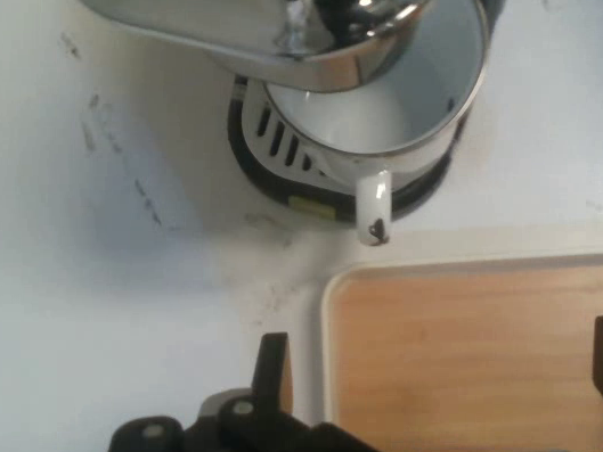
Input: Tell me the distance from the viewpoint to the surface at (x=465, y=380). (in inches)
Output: Looks like 12.9 in.
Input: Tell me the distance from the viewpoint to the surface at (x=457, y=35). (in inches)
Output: Looks like 10.1 in.
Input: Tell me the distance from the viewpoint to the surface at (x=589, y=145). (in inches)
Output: Looks like 13.5 in.
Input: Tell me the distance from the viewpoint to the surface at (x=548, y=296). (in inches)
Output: Looks like 13.0 in.
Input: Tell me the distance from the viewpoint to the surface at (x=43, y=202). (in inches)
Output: Looks like 14.3 in.
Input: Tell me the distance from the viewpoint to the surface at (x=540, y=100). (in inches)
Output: Looks like 13.7 in.
